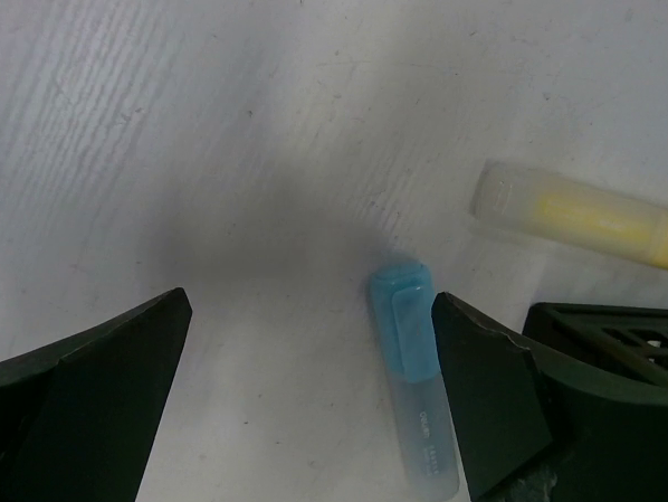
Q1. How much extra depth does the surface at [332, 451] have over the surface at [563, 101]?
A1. 2.9 centimetres.

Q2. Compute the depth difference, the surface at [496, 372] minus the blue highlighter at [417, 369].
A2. -7.3 centimetres.

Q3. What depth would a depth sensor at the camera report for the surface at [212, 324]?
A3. 16.5 centimetres.

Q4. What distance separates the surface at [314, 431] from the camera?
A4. 19.0 centimetres.

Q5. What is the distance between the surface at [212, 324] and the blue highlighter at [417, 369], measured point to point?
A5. 8.1 centimetres.

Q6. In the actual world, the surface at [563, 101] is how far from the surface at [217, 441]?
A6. 19.4 centimetres.

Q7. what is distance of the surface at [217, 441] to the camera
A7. 18.2 centimetres.

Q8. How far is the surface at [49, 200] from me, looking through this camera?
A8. 14.1 centimetres.

